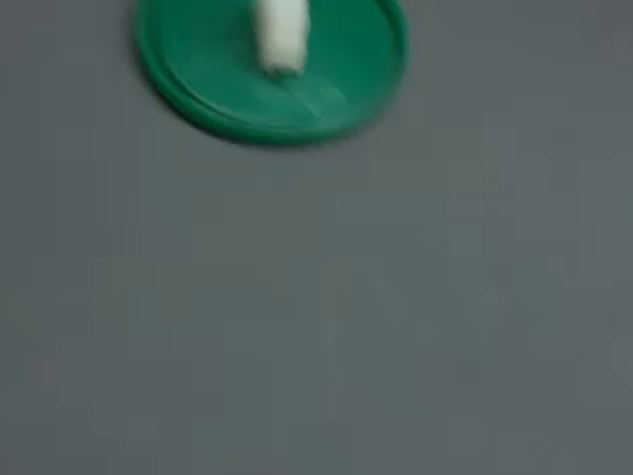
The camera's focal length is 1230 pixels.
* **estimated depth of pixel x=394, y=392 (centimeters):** 34
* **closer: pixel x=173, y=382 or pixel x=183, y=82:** pixel x=173, y=382
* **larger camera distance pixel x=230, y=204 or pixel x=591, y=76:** pixel x=591, y=76
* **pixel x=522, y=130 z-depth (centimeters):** 40
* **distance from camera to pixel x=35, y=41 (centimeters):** 38
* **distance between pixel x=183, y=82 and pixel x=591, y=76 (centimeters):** 14
